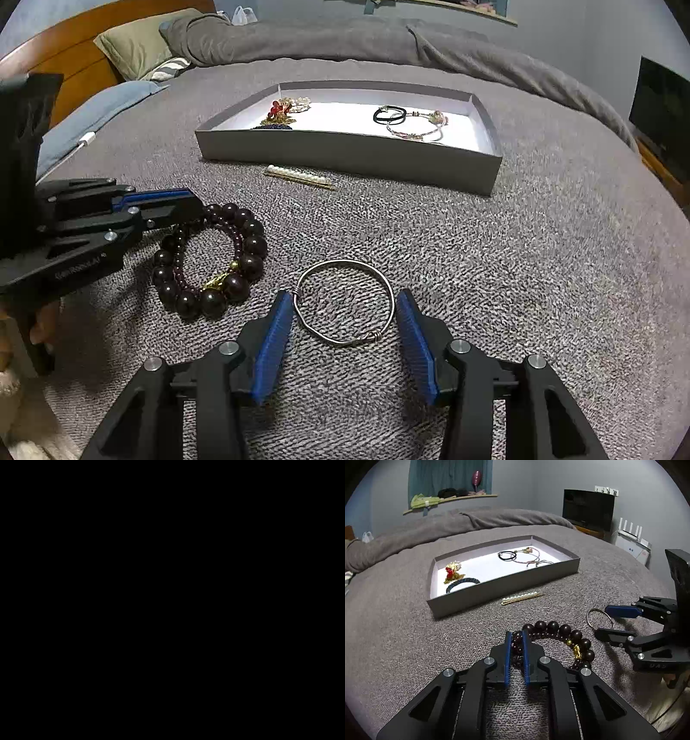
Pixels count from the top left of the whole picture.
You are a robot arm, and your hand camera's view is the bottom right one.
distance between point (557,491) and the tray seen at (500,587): 226.4 centimeters
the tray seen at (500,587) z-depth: 19.3 centimeters
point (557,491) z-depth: 148.3 centimeters
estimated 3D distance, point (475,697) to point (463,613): 14.4 centimeters
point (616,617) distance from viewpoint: 16.3 centimeters
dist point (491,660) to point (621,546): 145.6 centimeters
